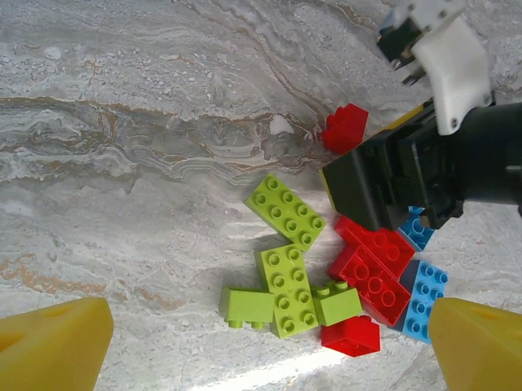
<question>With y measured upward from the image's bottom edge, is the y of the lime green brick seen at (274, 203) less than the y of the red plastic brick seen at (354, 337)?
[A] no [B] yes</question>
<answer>A</answer>
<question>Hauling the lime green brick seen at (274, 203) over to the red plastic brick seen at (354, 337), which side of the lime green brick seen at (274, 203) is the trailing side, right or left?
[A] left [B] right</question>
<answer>A</answer>
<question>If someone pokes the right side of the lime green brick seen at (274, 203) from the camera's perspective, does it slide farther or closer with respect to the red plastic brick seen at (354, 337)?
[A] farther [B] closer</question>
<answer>A</answer>
